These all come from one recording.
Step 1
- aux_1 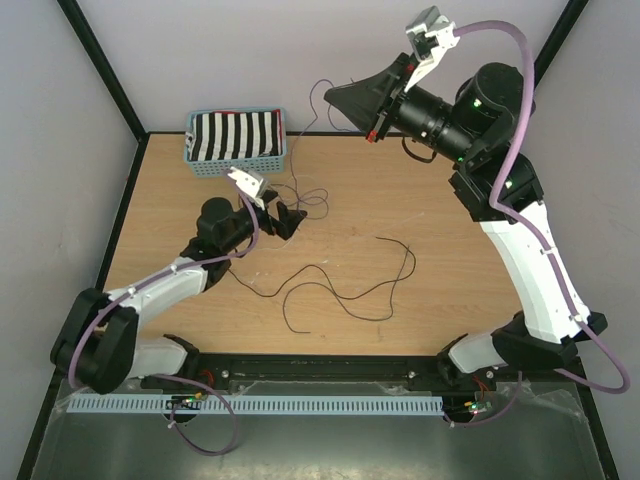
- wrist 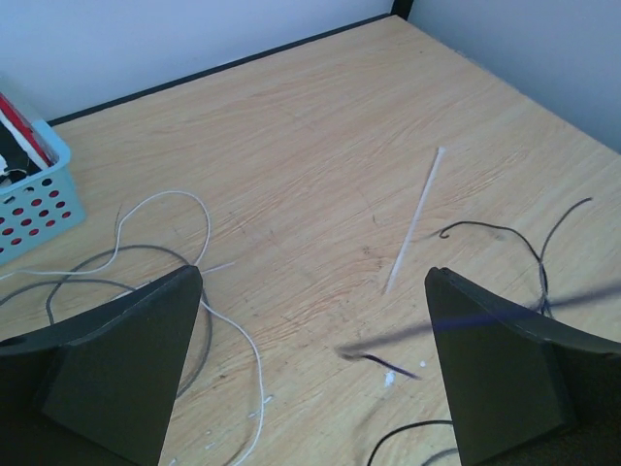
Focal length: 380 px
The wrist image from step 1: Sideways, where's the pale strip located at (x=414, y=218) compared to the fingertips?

right by 12.6 cm

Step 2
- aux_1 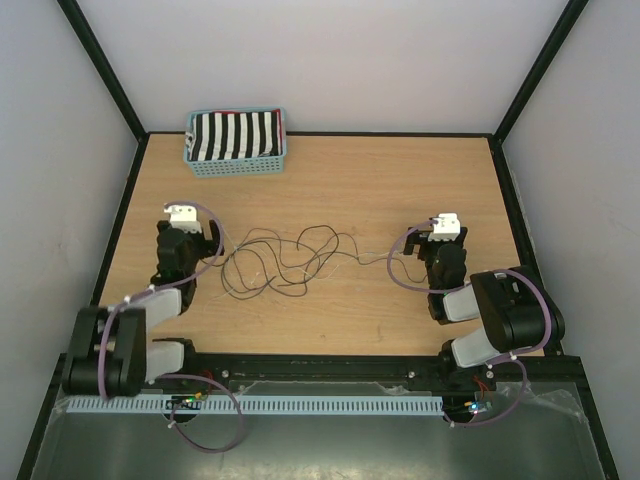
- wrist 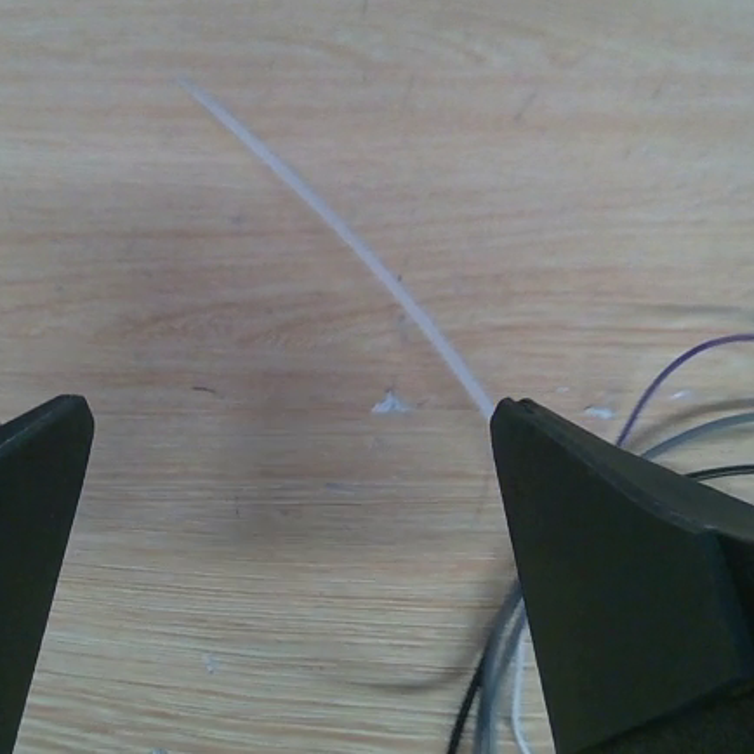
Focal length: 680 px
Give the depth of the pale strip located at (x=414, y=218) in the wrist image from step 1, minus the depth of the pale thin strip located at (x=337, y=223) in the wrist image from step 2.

19.7 cm

